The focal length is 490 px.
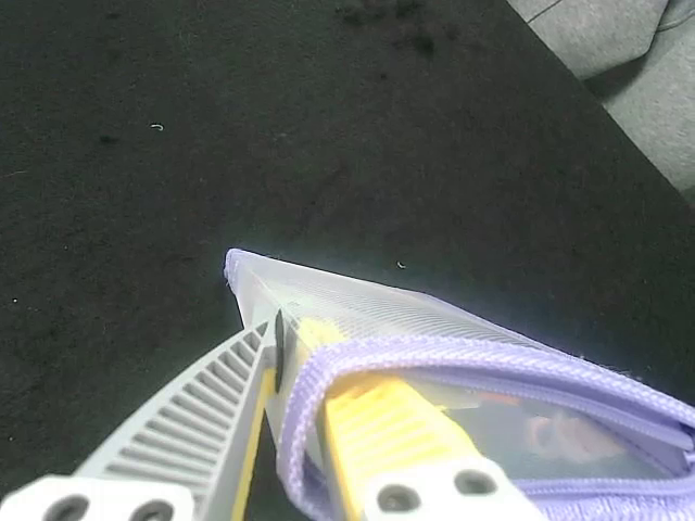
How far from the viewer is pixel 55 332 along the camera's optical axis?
0.286 metres

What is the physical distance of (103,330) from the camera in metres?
0.289

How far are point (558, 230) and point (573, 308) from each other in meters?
0.061

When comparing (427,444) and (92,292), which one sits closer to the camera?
(427,444)

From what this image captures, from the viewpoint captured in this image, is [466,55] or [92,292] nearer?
[92,292]

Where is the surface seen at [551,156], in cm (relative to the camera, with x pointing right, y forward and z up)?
(17.3, 39.8, 7.8)

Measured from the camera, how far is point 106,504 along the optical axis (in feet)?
0.229

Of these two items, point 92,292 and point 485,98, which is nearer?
point 92,292

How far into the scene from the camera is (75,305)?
0.293 meters

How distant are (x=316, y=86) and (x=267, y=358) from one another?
0.309 m

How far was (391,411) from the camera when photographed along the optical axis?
97 mm

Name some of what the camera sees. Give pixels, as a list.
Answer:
- pouch [456,326]

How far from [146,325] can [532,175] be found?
300mm

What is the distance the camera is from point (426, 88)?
40.5cm

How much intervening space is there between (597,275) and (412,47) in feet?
0.775

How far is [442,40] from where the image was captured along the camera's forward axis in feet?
1.412

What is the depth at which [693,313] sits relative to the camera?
356 millimetres

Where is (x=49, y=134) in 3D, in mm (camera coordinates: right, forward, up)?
(-194, 337, 82)
